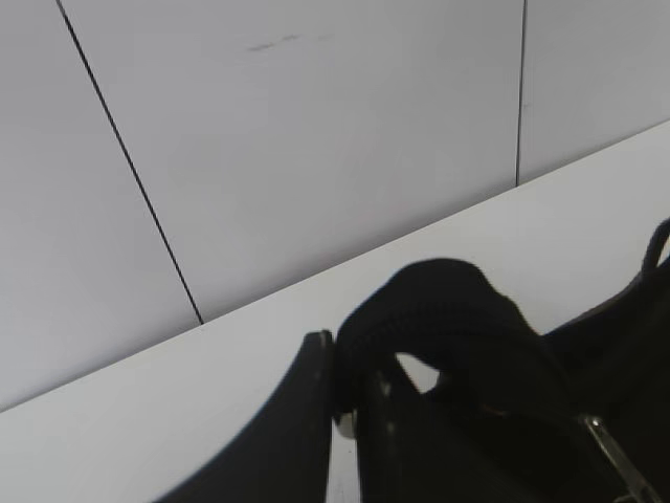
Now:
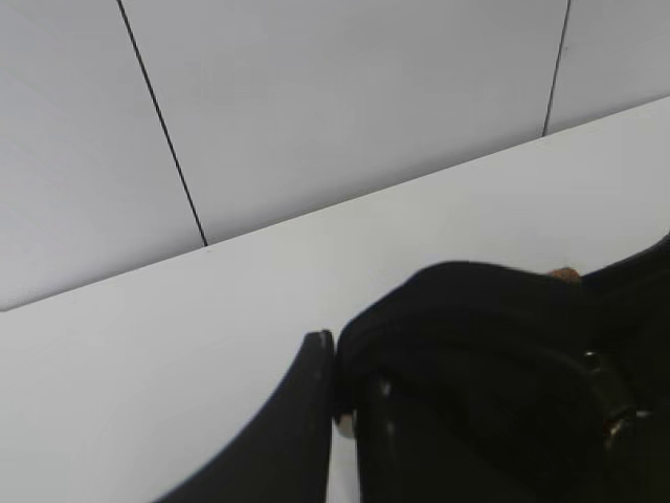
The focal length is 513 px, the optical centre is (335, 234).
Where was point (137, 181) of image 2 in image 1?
[132, 268]
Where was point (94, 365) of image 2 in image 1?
[99, 456]
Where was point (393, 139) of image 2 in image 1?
[374, 203]
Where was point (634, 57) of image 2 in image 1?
[591, 105]
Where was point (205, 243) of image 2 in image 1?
[201, 321]
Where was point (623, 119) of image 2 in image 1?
[588, 164]
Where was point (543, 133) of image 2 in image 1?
[516, 183]
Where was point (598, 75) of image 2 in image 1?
[559, 126]
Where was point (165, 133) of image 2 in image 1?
[157, 220]
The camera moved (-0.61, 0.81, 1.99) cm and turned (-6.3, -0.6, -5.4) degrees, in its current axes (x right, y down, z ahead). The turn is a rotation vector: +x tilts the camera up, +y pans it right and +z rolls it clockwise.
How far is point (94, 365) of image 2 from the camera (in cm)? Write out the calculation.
In image 1: (99, 456)
Lens distortion: small
Corrected for the turn = (99, 456) rotated by (6.3, 0.6, 5.4) degrees = (98, 369)
Parallax in x = 98 - 94 = 4 px, too small to triangulate
Depth ≈ 39.4 cm
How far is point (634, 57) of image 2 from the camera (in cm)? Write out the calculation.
In image 1: (591, 105)
Lens distortion: small
Corrected for the turn = (591, 105) rotated by (6.3, 0.6, 5.4) degrees = (620, 69)
Parallax in x = 620 - 634 = -14 px
Pixels from centre = 620 - 335 = 285 px
Depth = (focal length · move right - pixels from centre · move ahead) / parallax = (513 · (-0.61) - 285 · 1.99) / (-14) = (-312.93 - 567.15) / (-14) = -880.08 / (-14) = 62.9 cm
